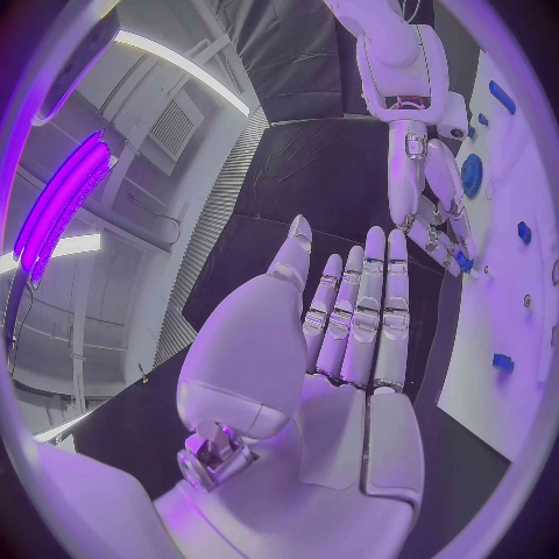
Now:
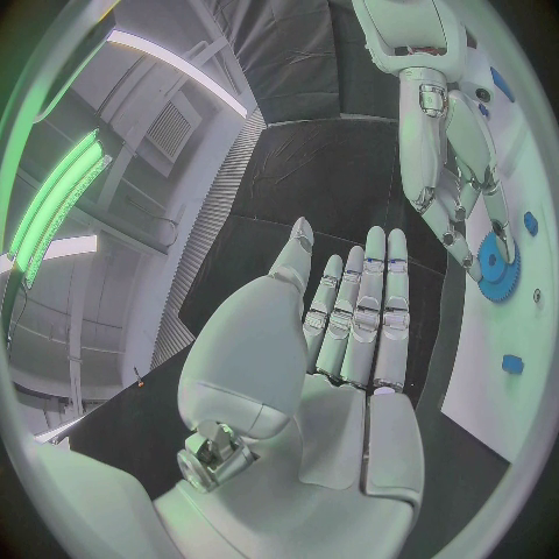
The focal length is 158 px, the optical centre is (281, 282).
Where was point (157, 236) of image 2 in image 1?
[160, 235]
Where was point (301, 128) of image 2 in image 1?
[303, 128]
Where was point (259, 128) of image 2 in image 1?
[261, 127]
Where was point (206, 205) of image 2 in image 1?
[209, 204]
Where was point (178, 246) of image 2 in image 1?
[181, 244]
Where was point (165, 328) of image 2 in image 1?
[169, 326]
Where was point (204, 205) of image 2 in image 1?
[207, 204]
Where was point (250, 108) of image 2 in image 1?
[253, 107]
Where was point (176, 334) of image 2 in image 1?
[179, 332]
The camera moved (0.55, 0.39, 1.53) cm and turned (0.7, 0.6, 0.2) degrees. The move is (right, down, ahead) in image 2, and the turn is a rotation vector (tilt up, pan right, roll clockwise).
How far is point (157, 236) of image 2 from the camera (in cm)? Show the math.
In image 1: (160, 235)
Lens distortion: too large to triangulate
Depth ≈ 151.2 cm
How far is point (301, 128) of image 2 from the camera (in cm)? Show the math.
In image 1: (303, 128)
Lens distortion: small
Corrected for the turn = (303, 128) rotated by (-0.7, -0.6, -0.2) degrees = (301, 132)
Shift in y = 132 − 128 = 4 px, too small to triangulate
Depth ≈ 98.9 cm
